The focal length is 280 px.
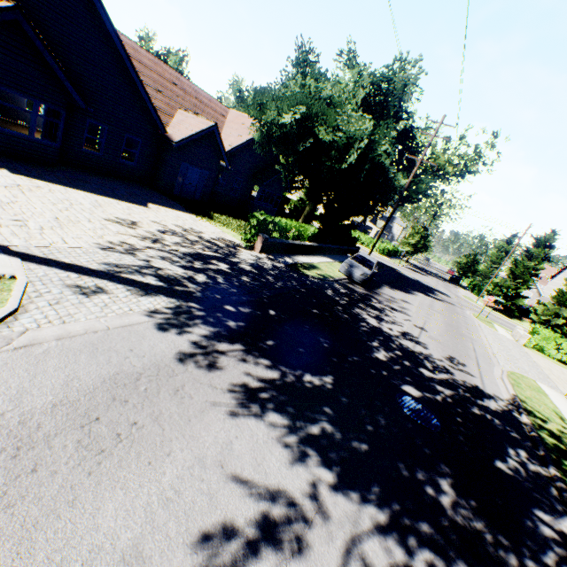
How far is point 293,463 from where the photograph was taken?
168 inches

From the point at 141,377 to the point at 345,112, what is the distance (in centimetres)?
2066

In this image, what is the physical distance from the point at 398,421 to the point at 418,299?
17803mm

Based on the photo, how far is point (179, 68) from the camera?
7362 cm

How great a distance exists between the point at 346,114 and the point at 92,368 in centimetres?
1967

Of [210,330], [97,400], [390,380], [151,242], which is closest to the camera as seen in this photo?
[97,400]

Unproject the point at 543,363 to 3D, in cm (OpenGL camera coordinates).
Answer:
(1814, -559, -1978)

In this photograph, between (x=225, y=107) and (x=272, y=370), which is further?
(x=225, y=107)

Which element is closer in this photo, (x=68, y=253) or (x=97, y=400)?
(x=97, y=400)

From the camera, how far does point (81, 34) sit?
41.9 ft

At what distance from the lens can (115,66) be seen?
14.3 m

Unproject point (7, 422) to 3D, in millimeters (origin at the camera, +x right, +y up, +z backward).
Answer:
(-3124, -1569, -3209)

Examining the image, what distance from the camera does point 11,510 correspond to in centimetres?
260

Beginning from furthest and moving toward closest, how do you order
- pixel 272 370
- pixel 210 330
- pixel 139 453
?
pixel 210 330 → pixel 272 370 → pixel 139 453

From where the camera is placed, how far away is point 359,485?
14.4ft

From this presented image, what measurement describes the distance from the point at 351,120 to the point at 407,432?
708 inches

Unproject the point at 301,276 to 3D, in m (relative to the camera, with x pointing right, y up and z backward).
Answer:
(0.89, 0.33, -13.90)

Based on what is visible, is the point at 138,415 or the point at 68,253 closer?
the point at 138,415

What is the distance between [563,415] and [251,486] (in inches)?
544

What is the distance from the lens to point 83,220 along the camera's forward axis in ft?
30.4

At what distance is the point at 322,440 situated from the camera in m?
4.92

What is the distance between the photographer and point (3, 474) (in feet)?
9.17

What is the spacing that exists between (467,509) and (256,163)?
26.7m
